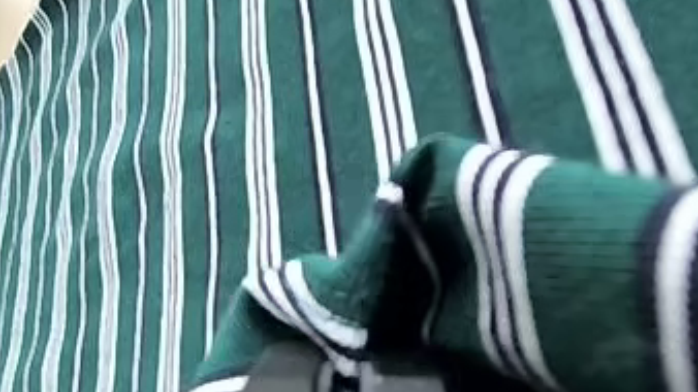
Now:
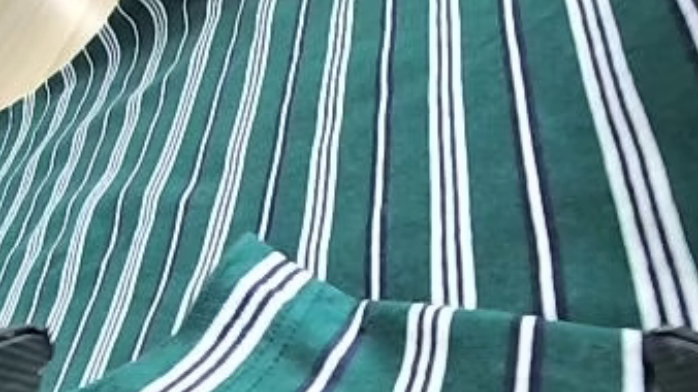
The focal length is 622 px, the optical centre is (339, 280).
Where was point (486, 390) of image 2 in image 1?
moved
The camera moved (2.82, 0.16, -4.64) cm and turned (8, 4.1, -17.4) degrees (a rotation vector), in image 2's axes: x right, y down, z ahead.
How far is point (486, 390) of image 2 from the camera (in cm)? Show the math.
Same point in image 1: it moved, so can't triangulate
Depth ~ 9.3 cm
